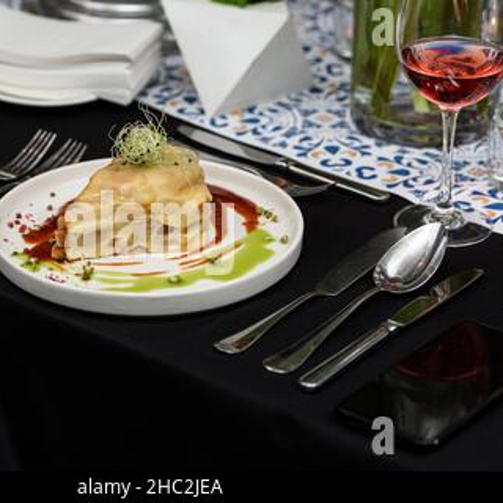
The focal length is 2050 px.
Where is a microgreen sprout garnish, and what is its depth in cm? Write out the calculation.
Pixel: (140, 140)
Edges: (120, 159), (162, 121)
Span in pixels = √((162 − 120)² + (159 − 121)²) = 57 px
Physical span ≈ 4.8 cm
Depth = focal length × physical span / span in pixels = 2050 × 4.8 / 57 = 172.6 cm
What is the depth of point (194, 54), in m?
2.061
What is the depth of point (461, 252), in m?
1.730
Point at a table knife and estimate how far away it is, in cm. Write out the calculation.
Pixel: (280, 162)
Edges: (178, 129), (389, 198)
Span in pixels = √((389 − 178)² + (198 − 129)²) = 222 px
Physical span ≈ 21.0 cm
Depth = focal length × physical span / span in pixels = 2050 × 21.0 / 222 = 193.9 cm
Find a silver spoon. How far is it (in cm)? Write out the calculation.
Pixel: (385, 279)
Edges: (271, 371), (445, 233)
Span in pixels = √((445 − 271)² + (371 − 233)²) = 222 px
Physical span ≈ 18.1 cm
Depth = focal length × physical span / span in pixels = 2050 × 18.1 / 222 = 167.1 cm
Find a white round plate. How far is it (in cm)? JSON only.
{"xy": [131, 272], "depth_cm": 166.2}
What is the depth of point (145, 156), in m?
1.719
